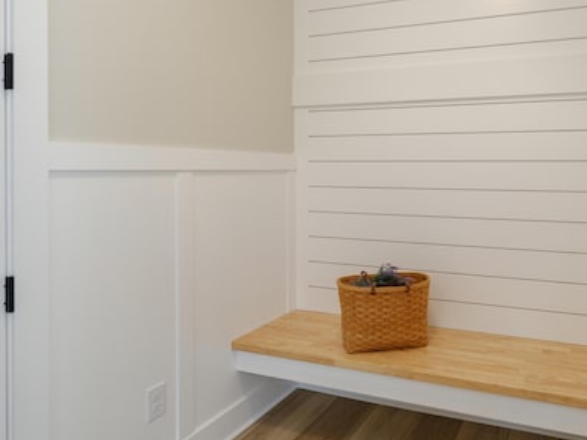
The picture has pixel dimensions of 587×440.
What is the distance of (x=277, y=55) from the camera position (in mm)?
2315

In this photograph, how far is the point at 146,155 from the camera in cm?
166

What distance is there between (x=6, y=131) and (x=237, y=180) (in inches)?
34.6

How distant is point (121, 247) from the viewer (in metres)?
1.62

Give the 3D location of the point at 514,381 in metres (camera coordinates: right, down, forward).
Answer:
(0.74, 0.54, 1.54)

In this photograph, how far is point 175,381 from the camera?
71.9 inches

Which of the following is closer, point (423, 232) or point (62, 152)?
point (62, 152)

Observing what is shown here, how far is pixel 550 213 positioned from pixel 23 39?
73.1 inches

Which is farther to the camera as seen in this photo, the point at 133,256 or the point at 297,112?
the point at 297,112

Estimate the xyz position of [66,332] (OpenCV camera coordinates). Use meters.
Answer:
(-0.61, 0.31, 1.48)

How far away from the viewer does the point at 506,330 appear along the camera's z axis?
1981 mm

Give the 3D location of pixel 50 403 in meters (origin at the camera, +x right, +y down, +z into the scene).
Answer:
(-0.64, 0.49, 1.45)

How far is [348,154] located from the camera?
2317 millimetres

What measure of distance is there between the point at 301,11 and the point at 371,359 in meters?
1.68

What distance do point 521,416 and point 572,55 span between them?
1376 mm

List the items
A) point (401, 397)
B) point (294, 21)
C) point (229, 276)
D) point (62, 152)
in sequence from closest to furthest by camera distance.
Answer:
1. point (62, 152)
2. point (401, 397)
3. point (229, 276)
4. point (294, 21)

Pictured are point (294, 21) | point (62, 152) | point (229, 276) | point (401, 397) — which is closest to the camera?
point (62, 152)

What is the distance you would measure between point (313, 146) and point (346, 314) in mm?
895

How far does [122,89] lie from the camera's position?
1586 mm

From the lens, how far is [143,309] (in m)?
1.70

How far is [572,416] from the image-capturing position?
1.42 meters

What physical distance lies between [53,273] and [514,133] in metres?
1.71

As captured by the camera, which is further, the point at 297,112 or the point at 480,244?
the point at 297,112
